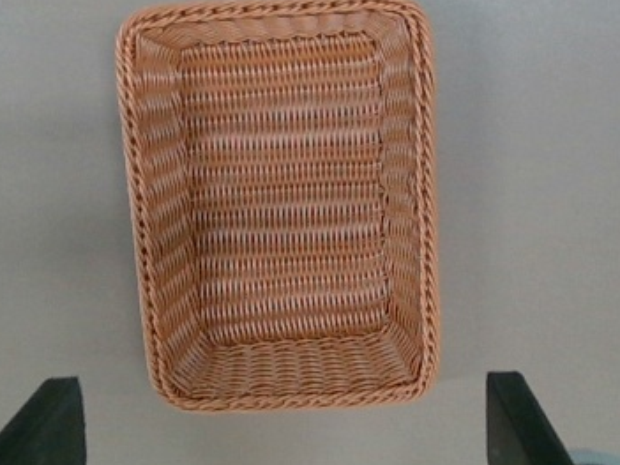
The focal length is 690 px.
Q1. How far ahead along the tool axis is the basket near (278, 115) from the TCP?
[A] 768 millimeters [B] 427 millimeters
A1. [B]

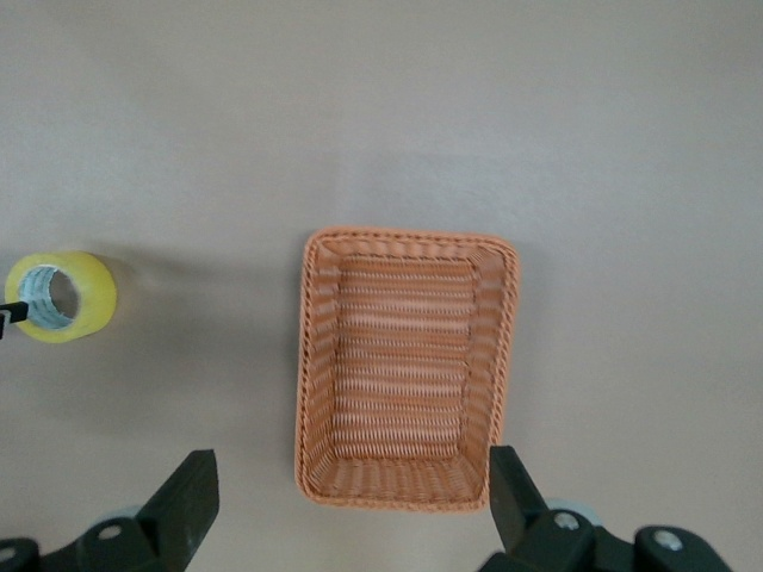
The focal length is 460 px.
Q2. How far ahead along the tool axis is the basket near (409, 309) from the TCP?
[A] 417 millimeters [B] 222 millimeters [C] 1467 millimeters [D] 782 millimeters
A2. [A]

